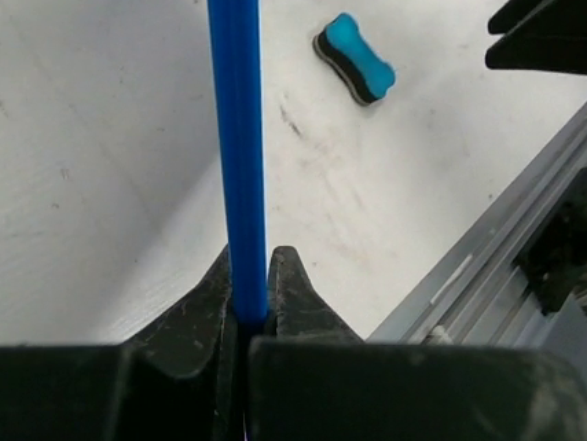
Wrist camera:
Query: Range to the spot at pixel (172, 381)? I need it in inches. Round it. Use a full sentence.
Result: Seen from the camera, the spot at pixel (172, 381) lies at a depth of 2 in.
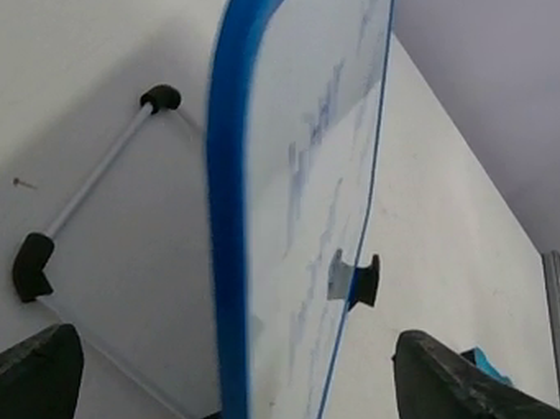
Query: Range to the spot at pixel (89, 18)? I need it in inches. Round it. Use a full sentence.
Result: Seen from the camera, the spot at pixel (89, 18) lies at a depth of 13 in.
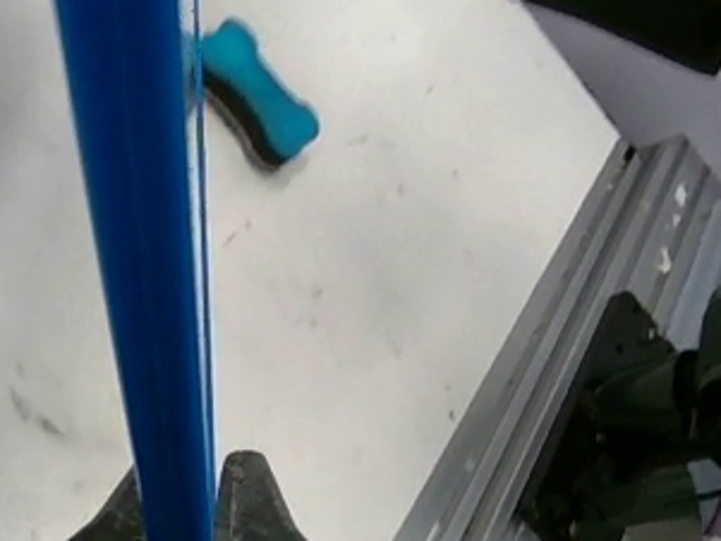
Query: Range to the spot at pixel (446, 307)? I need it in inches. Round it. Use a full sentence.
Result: Seen from the camera, the spot at pixel (446, 307) lies at a depth of 21 in.
